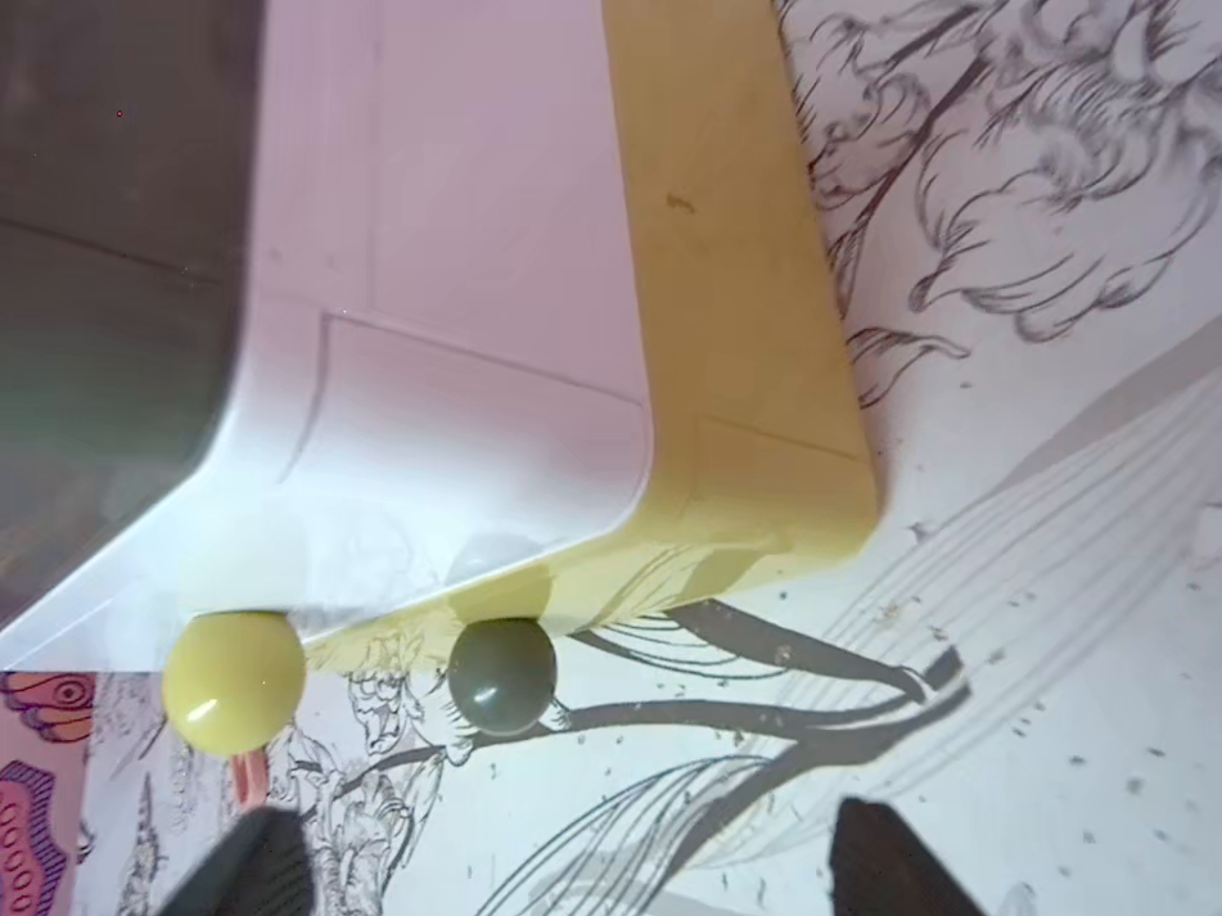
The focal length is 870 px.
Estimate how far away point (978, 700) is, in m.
0.172
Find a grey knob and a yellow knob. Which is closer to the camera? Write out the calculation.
Grey knob: at (503, 672), depth ≈ 21.9 cm
Yellow knob: at (233, 698), depth ≈ 17.8 cm
Depths: 17.8 < 21.9
Closer to the camera: yellow knob
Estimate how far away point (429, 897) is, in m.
0.294
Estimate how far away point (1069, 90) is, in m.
0.181
